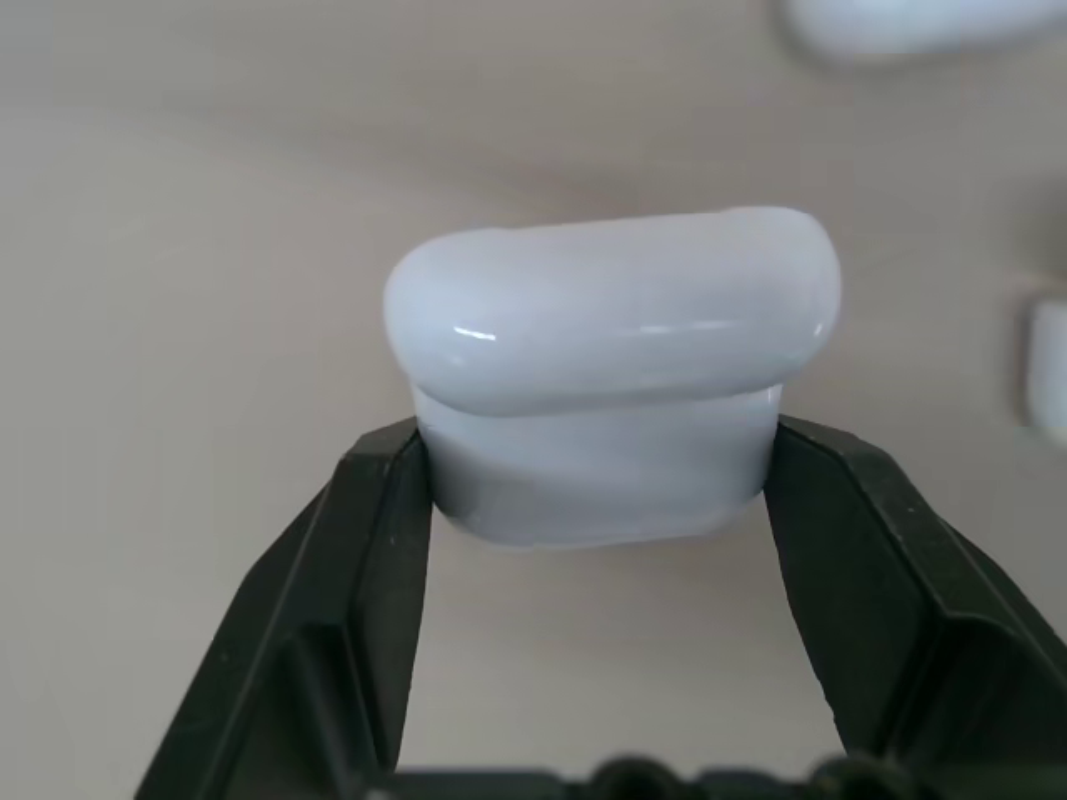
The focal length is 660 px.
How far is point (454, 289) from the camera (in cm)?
7.1
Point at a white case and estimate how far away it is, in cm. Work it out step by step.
Location: (607, 375)
Edge pixels: (414, 398), (806, 364)
Span in the image = √((806 - 414)² + (398 - 364)²) = 393 px
True span ≈ 4.6 cm
Distance from the camera = focal length · true span / span in the image = 660 · 4.6 / 393 = 7.7 cm
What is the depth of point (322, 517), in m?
0.07
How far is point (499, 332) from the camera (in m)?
0.07
